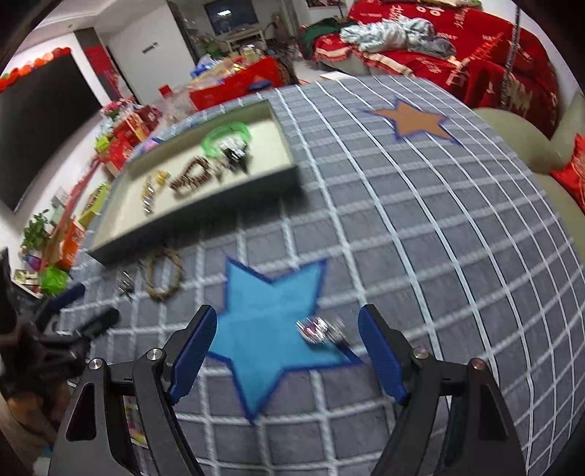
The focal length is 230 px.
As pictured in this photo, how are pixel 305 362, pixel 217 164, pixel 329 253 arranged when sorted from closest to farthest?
pixel 305 362
pixel 329 253
pixel 217 164

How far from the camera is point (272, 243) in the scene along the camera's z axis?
19.2cm

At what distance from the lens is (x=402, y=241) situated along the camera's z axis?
165 millimetres

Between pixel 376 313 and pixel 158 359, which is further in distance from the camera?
pixel 376 313

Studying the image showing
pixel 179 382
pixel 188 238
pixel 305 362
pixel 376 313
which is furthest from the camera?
pixel 188 238

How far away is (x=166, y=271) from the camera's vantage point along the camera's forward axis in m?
0.204

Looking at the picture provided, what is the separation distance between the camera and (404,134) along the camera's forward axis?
0.236 m

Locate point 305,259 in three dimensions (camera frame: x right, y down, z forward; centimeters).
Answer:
(1.5, 0.7, 17.7)

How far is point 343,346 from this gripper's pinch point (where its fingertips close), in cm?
4.6

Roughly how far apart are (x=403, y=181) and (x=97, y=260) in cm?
38.1

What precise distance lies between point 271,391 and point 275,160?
0.234m

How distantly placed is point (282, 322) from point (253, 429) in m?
0.083

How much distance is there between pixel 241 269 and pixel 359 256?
0.316ft

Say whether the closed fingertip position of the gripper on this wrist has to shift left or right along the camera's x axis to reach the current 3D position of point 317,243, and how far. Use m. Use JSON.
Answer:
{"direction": "right", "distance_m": 0.024}

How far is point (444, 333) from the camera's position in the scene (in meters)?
0.121

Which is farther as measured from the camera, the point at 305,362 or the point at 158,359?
the point at 305,362

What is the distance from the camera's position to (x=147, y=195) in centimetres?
28.6

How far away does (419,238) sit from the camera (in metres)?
0.162

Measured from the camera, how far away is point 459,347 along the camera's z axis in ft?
0.367

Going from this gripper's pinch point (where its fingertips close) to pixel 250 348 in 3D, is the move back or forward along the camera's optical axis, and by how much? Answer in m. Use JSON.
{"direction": "forward", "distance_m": 0.020}

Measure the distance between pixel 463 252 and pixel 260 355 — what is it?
0.181 metres

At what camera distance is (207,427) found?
121 millimetres

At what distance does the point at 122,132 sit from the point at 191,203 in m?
2.560

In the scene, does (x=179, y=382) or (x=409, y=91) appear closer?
(x=179, y=382)

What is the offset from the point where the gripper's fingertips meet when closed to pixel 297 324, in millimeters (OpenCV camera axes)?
(6, 16, 23)

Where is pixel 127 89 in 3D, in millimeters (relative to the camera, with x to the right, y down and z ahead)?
(-2518, -2551, 2187)

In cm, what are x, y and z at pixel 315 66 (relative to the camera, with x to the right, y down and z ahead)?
(36.6, -229.0, 210.4)
